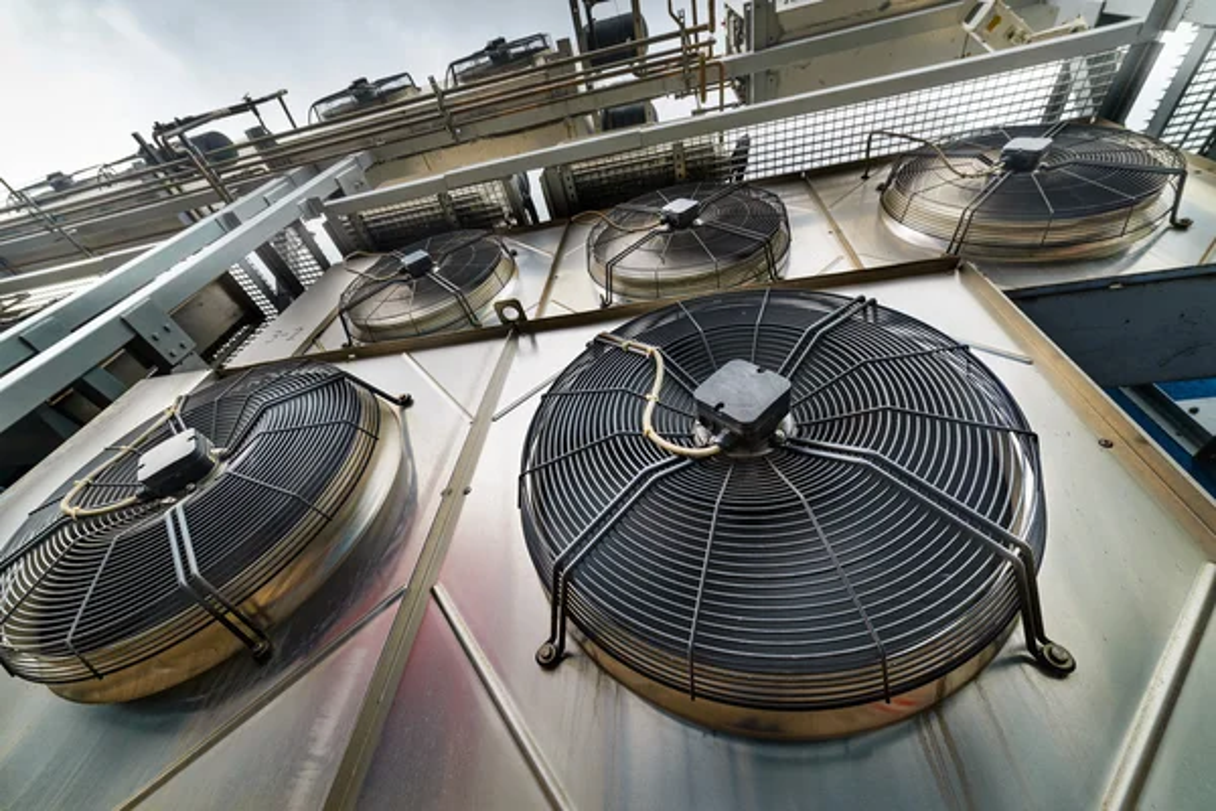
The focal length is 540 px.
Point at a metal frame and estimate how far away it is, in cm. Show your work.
Pixel: (750, 112)
Endpoints: (331, 203), (1140, 27)
Size in pixels = √((1140 - 331)² + (203 - 27)²) = 828 px
Physical size ≈ 257.5 cm
Distance from the camera = focal length × physical size / size in pixels = 540 × 257.5 / 828 = 167.9 cm
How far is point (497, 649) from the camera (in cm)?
86.5
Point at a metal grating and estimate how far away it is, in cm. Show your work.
Pixel: (848, 130)
Endpoints: (552, 203), (1115, 74)
Size in pixels = √((1115 - 552)² + (203 - 74)²) = 578 px
Physical size ≈ 199.3 cm
Distance from the camera = focal length × physical size / size in pixels = 540 × 199.3 / 578 = 186.2 cm
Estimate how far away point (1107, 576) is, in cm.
78.7
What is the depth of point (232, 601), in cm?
89.6
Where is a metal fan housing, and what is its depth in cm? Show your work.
Pixel: (1034, 193)
Endpoints: (884, 201), (1184, 181)
Size in pixels = √((1184 - 884)² + (201 - 181)²) = 301 px
Physical size ≈ 76.6 cm
Distance from the camera = focal length × physical size / size in pixels = 540 × 76.6 / 301 = 137.4 cm
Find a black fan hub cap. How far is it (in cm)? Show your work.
Pixel: (742, 404)
Endpoints: (698, 404), (789, 406)
Size in pixels = √((789 - 698)² + (406 - 404)²) = 91 px
Physical size ≈ 14.0 cm
Distance from the camera = focal length × physical size / size in pixels = 540 × 14.0 / 91 = 83.1 cm
